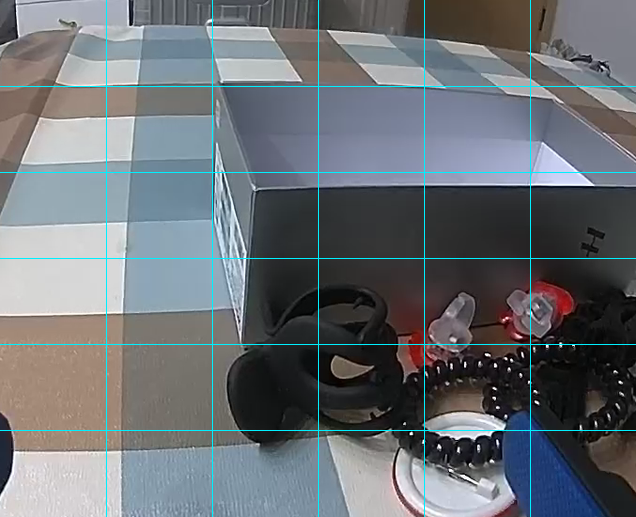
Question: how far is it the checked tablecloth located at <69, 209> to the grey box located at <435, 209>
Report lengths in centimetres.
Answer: 17.4 centimeters

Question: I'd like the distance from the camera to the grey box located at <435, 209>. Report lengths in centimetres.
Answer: 19.1 centimeters

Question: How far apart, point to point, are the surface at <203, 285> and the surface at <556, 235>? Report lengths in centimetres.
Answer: 14.3 centimeters

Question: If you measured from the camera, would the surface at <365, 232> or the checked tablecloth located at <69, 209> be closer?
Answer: the surface at <365, 232>

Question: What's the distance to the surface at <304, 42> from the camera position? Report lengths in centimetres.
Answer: 54.2 centimeters

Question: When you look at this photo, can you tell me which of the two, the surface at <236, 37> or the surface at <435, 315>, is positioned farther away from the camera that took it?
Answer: the surface at <236, 37>

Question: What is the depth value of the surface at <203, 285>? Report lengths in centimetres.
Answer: 23.0 centimeters

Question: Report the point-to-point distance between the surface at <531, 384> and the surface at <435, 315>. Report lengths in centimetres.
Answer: 5.2 centimeters

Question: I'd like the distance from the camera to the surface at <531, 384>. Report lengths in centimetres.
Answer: 18.2 centimeters

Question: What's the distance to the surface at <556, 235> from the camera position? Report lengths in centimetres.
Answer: 21.5 centimeters

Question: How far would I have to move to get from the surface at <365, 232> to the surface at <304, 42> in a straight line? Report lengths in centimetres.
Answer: 40.8 centimeters

